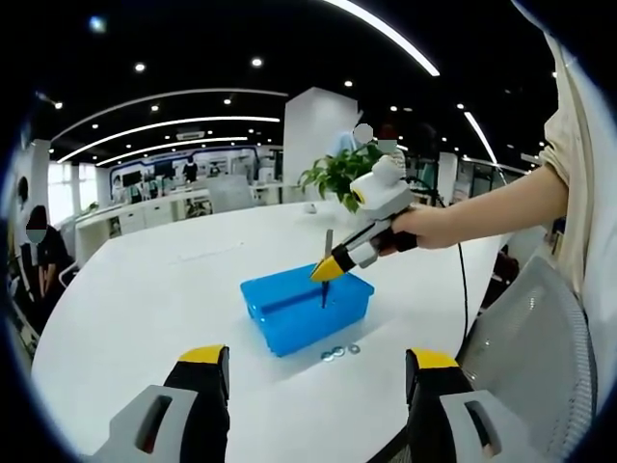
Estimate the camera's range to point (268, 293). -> 0.31 m
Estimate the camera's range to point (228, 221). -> 0.85 m
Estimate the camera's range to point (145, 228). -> 1.74 m
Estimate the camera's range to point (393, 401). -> 0.17 m
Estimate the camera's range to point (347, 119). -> 2.72 m
